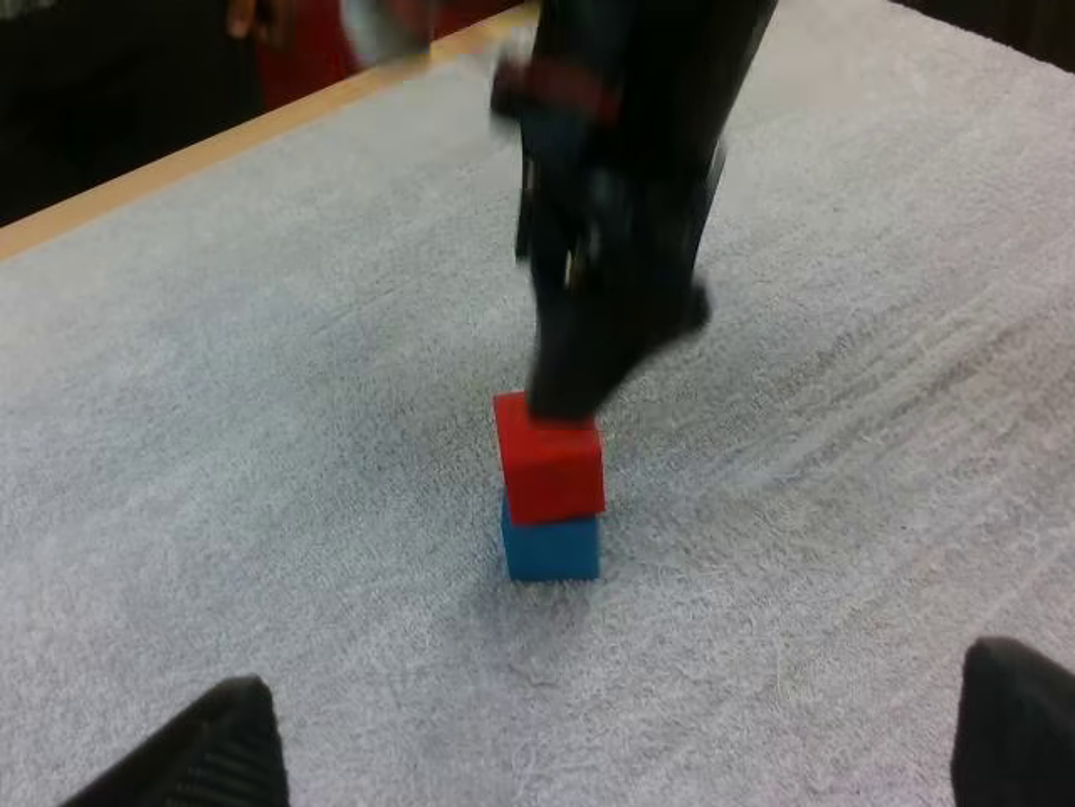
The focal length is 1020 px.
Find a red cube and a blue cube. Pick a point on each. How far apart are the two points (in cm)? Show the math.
Red cube: pixel (550, 459), depth ~ 38.3 cm
Blue cube: pixel (553, 547), depth ~ 41.9 cm
Offset across the image ~ 3.7 cm
Depth offset = 41.9 - 38.3 = 3.6 cm
Total distance = sqrt(offset across the image**2 + depth offset**2) = sqrt(3.7**2 + 3.6**2) = 5.2 cm
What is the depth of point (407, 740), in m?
0.391
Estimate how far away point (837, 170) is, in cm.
62.7
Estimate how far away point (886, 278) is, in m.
0.554
